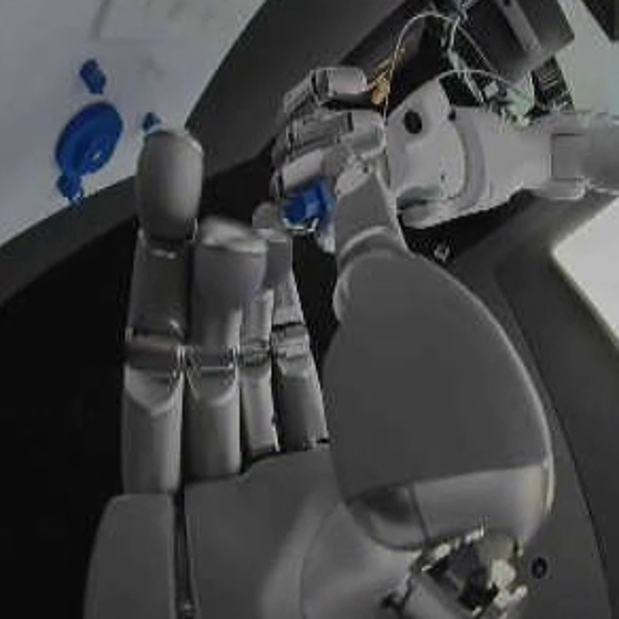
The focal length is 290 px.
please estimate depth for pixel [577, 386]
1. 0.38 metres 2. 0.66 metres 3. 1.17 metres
3.
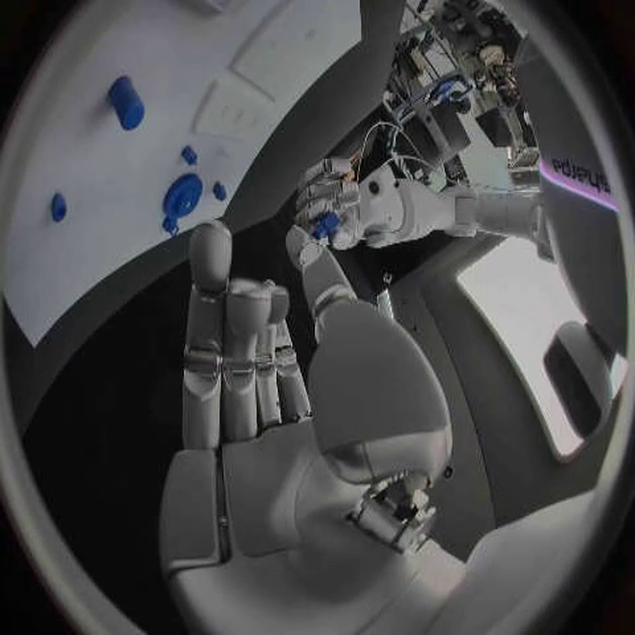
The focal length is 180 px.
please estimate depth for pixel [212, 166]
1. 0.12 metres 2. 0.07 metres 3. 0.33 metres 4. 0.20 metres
4.
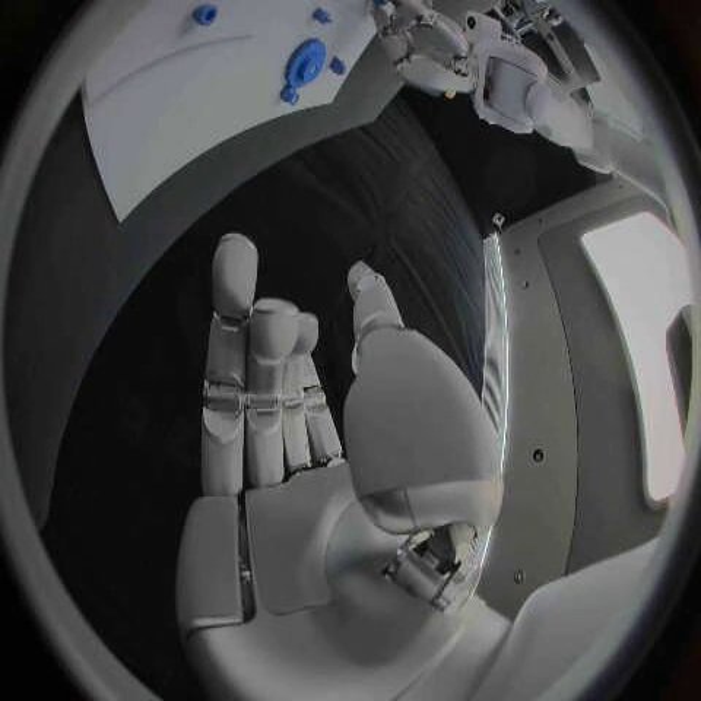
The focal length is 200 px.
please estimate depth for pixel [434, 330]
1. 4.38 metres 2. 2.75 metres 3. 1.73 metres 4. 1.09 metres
4.
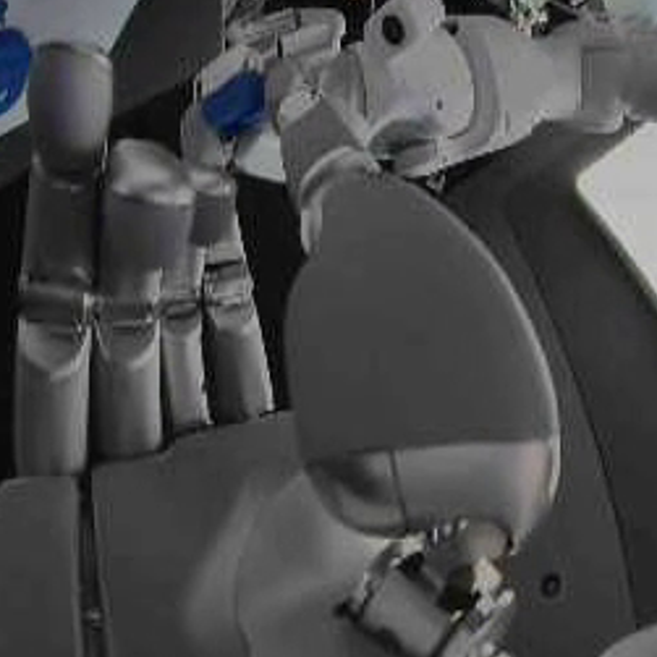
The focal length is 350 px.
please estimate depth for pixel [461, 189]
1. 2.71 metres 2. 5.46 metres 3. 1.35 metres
1.
